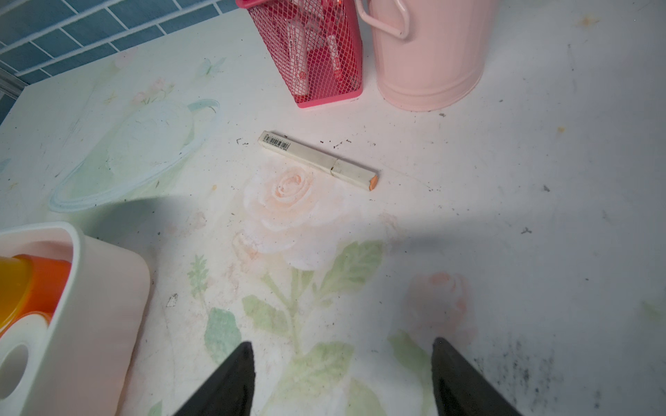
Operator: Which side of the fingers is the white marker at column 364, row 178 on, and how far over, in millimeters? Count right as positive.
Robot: +22
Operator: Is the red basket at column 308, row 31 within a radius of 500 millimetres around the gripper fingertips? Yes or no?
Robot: yes
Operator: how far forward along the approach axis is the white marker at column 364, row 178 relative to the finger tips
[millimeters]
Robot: 121
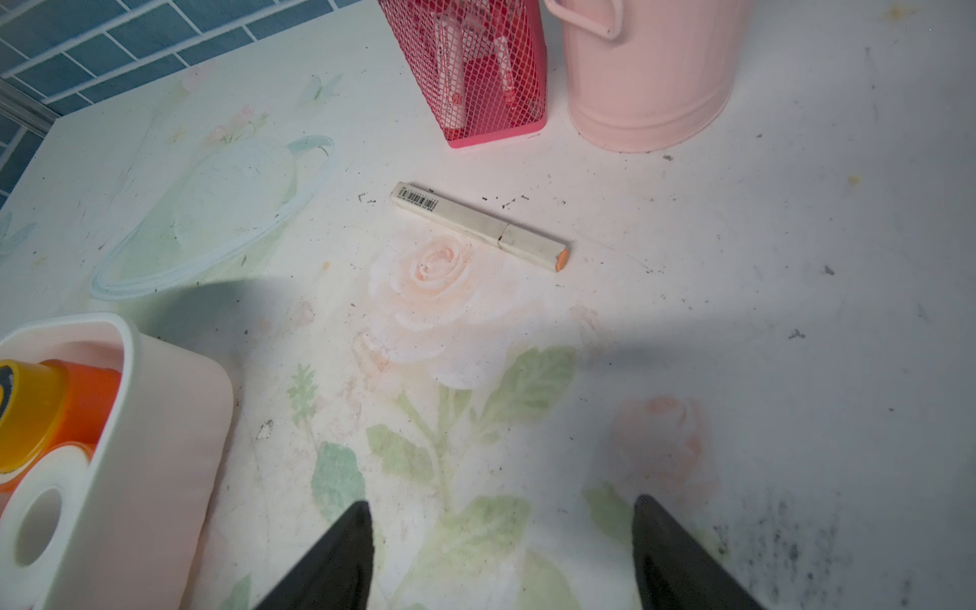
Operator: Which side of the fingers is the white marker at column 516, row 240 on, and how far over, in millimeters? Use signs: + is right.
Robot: +12
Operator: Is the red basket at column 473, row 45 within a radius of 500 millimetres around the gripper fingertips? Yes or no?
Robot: yes
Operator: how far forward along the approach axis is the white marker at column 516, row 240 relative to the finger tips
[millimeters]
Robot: 132
